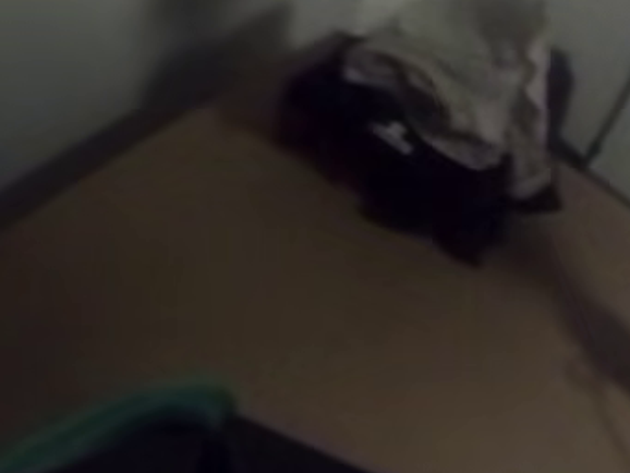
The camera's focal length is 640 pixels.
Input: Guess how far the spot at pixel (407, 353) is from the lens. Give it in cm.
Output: about 58 centimetres
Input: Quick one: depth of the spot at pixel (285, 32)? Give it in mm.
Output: about 1060 millimetres
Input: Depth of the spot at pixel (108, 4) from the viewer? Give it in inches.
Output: about 27 inches
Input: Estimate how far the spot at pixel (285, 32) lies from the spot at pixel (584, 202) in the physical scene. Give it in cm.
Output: about 57 centimetres
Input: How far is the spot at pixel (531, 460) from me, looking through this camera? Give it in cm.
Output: about 53 centimetres
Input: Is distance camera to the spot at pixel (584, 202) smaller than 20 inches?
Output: no
